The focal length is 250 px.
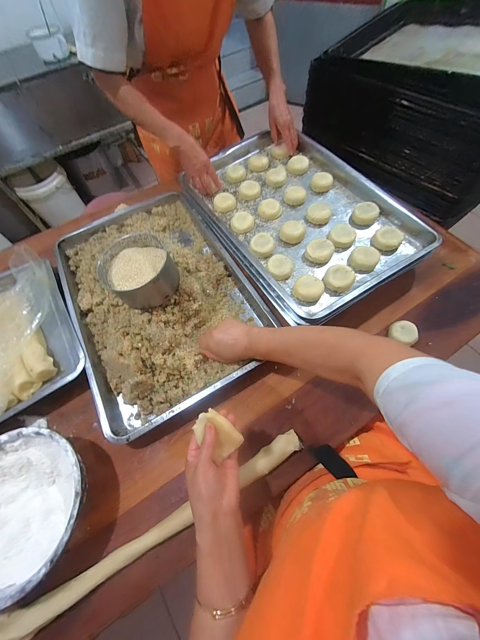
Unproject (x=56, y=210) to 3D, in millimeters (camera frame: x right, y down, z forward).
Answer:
(-1152, -686, 1545)

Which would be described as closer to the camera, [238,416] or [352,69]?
[238,416]

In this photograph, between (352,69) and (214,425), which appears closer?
(214,425)

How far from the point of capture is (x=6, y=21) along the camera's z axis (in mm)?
1232

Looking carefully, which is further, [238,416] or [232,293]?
[232,293]

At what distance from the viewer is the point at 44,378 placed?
1.784 ft

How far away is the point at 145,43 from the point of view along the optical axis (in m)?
0.580

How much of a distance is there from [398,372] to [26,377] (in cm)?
68.0

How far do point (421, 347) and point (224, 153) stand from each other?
2.416 ft

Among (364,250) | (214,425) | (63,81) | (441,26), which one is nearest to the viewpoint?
(214,425)

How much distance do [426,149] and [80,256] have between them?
98.6 centimetres

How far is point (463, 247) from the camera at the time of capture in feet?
2.138

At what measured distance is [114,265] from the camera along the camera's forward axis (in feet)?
1.689

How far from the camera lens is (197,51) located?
626 mm

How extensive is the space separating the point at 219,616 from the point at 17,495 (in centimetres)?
40.4

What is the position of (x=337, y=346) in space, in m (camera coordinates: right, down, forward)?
(0.137, 0.037, 0.346)

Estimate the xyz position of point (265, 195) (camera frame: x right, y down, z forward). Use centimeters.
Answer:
(7.3, -35.5, 70.1)

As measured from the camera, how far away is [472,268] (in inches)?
23.81

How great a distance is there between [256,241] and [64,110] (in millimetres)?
1413

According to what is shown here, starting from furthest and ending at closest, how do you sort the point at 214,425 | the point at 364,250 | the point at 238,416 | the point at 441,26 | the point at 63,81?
the point at 63,81, the point at 441,26, the point at 364,250, the point at 238,416, the point at 214,425

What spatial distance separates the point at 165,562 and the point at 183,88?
109.6cm

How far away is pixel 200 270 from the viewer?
59.6 cm

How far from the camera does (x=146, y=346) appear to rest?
50.0 centimetres
